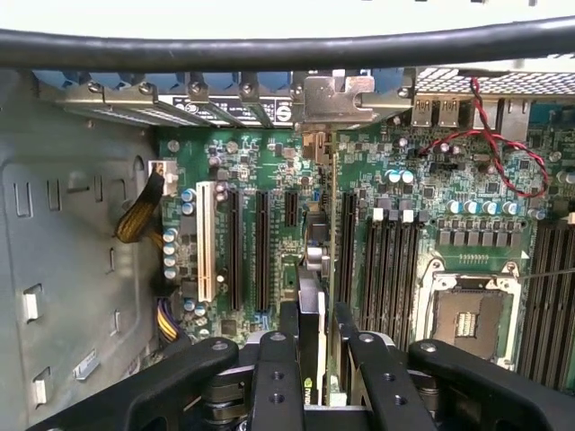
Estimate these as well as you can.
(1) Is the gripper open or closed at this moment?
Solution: Mostly closed
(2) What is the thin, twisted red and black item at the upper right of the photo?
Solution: It is a twisted pair of electrical wires.
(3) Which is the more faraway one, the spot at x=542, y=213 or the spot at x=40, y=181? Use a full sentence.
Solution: In terms of distance to the camera, between the spot at x=542, y=213 and the spot at x=40, y=181 the larger belongs to the spot at x=542, y=213.
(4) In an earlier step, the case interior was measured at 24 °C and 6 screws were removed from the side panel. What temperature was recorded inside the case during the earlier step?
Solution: The temperature recorded inside the case was 24 °C.
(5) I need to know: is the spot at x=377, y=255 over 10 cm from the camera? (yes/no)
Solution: Yes.
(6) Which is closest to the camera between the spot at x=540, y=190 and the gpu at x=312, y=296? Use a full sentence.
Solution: Of the spot at x=540, y=190 and the gpu at x=312, y=296, the shallower in depth is the gpu at x=312, y=296.
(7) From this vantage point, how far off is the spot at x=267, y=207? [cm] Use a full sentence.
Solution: The range from the camera to the spot at x=267, y=207 is 24.9 cm.
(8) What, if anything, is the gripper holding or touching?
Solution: An expansion card, seen edge-on
